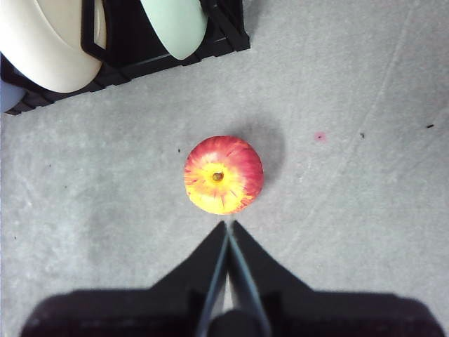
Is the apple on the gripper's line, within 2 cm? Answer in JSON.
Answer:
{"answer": false}
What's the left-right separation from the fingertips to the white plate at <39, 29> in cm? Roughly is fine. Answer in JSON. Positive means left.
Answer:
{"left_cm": 17}
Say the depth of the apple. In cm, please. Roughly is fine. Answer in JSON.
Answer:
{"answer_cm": 28}
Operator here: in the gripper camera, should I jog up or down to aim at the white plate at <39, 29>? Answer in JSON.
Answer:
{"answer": "up"}
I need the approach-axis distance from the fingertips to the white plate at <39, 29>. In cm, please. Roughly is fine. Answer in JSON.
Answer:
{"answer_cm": 19}
